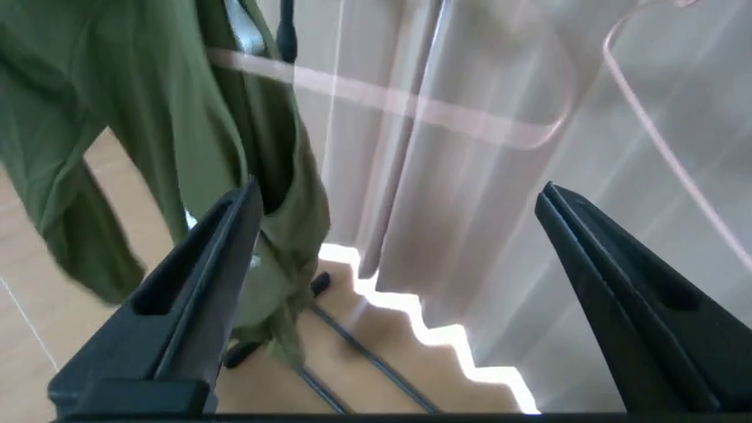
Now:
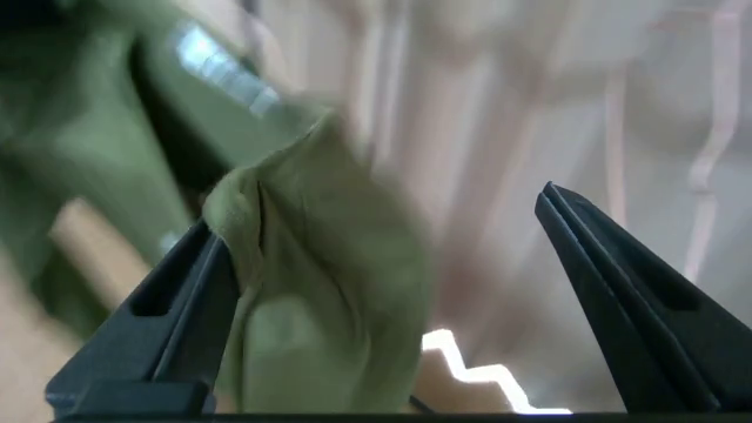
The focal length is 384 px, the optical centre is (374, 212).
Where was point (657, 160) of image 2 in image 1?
[714, 165]
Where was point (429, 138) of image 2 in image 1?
[462, 124]
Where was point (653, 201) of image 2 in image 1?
[704, 210]
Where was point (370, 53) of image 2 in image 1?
[409, 29]
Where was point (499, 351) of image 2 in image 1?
[513, 353]
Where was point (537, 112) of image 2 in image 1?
[584, 104]
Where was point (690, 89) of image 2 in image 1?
out of view
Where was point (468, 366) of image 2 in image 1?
[480, 364]
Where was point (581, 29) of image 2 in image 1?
[646, 14]
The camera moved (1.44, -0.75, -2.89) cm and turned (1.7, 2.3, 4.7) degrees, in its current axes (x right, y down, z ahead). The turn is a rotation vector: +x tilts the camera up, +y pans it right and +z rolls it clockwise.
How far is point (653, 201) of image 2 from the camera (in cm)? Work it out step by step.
Same point in image 1: (704, 210)
Lens distortion: small
Corrected for the turn = (704, 210) rotated by (-1.7, -2.3, -4.7) degrees = (677, 196)
Parallax in x = 677 - 653 = 24 px
Pixels from centre = 677 - 374 = 303 px
Depth = (focal length · move right - pixels from centre · move ahead) / parallax = (384 · 1.44 - 303 · (-2.89)) / 24 = (552.96 - (-875.67)) / 24 = 1428.63 / 24 = 59.5 cm
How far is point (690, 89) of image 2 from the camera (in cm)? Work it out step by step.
Same point in image 1: out of view, so can't triangulate
Estimated depth ≈ 48.8 cm
